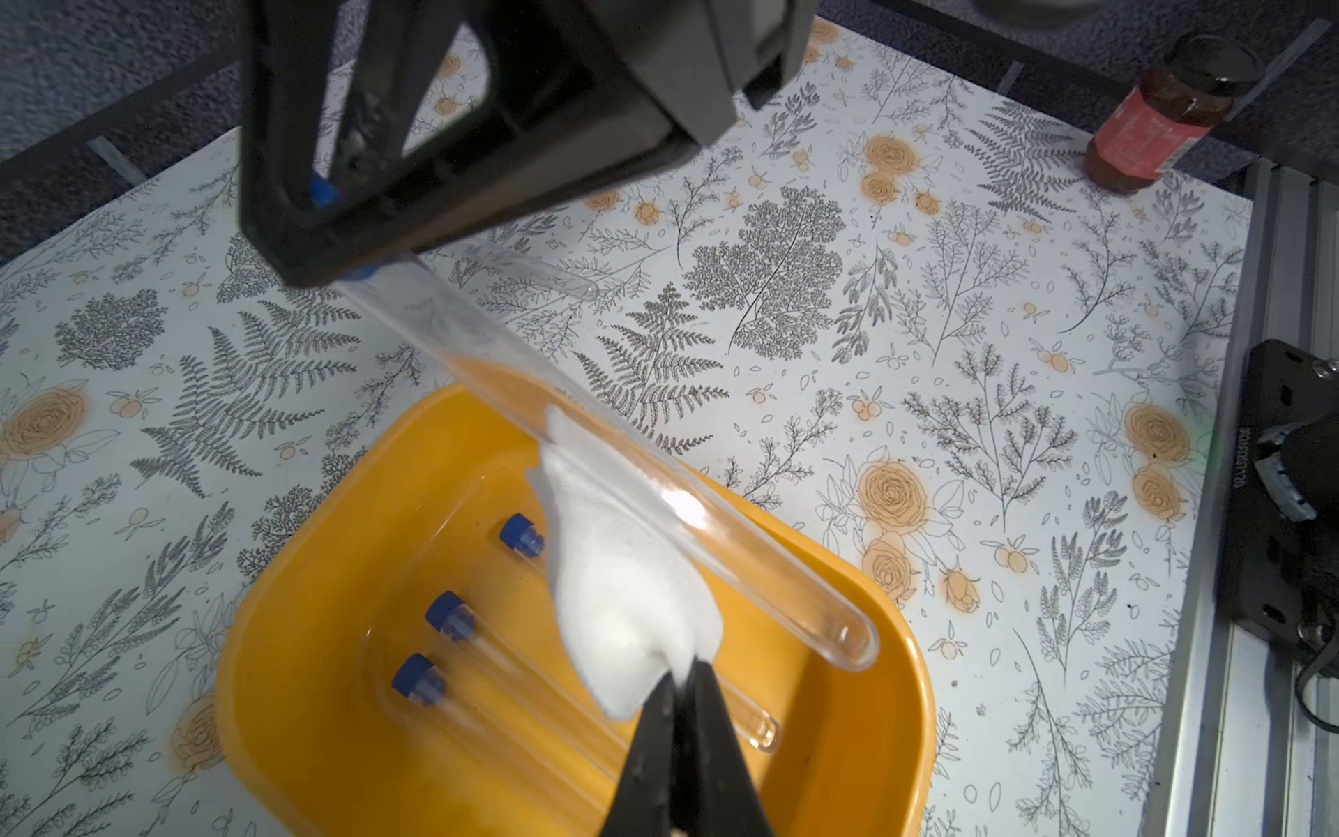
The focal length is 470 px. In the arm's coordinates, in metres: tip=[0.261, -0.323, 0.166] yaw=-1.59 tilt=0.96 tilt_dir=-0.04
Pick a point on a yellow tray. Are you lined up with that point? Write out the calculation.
Yellow tray: pixel (326, 580)
Going straight down, the gripper lands at: (666, 685)
Error right in the image ≈ -0.142 m
Error up in the image ≈ 0.035 m
Image right, in the arm's axes = (cos(yaw), sin(yaw)) = (cos(-1.59), sin(-1.59)) = (-0.019, -1.000)
Image up, in the arm's axes = (-sin(yaw), cos(yaw)) = (1.000, -0.019)
Move = error right × image right + error up × image up = -0.142 × (-0.019, -1.000) + 0.035 × (1.000, -0.019) = (0.038, 0.141) m
Goal = tip + move = (0.261, -0.323) + (0.038, 0.141) = (0.299, -0.182) m
Distance to move = √(0.038² + 0.141²) = 0.146 m
Lined up (within 0.02 m)? 0.146 ≥ 0.02, so no
